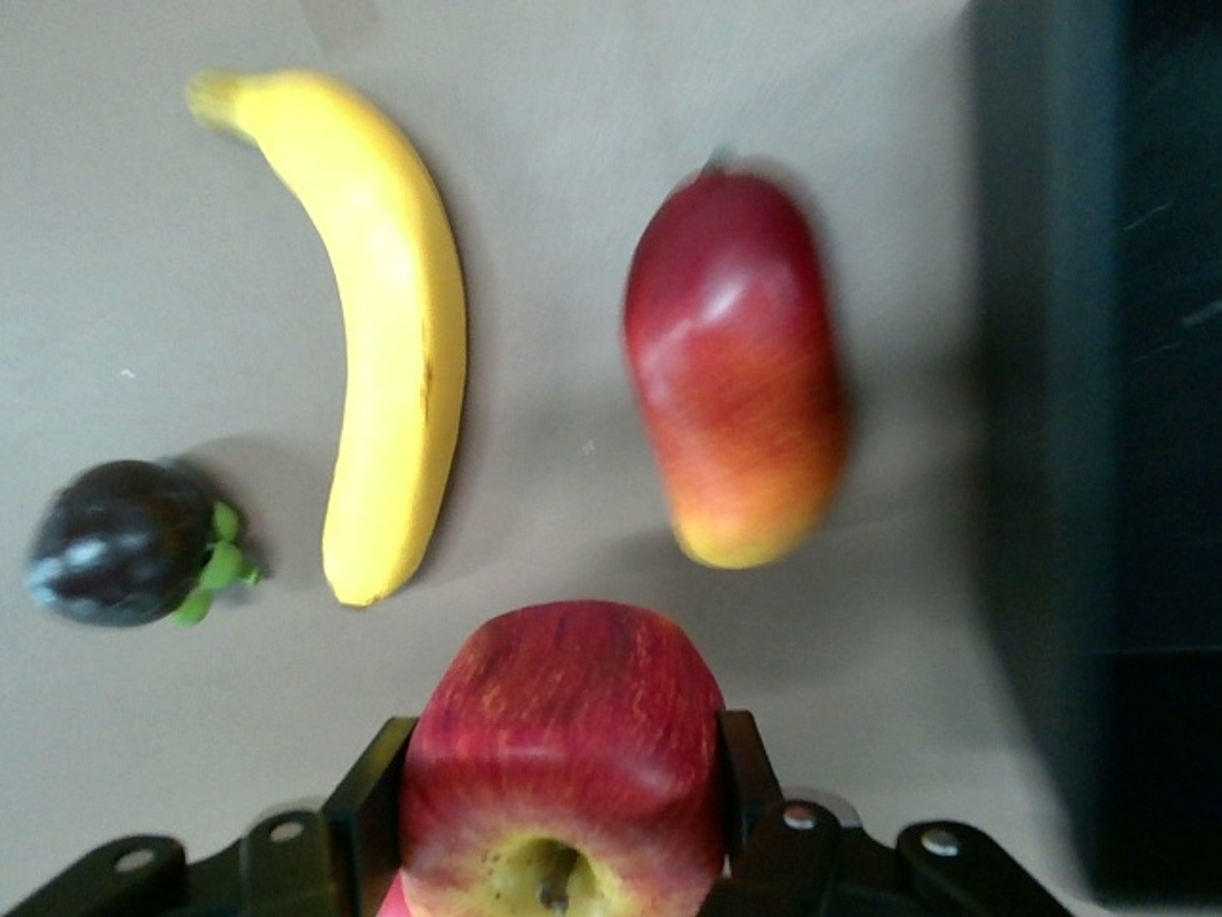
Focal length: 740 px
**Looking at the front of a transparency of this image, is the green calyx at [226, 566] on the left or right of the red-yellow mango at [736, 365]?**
left

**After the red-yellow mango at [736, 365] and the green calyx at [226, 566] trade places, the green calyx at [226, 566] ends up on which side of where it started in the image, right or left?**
right

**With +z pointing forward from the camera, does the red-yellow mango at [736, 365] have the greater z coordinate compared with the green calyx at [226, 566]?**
no

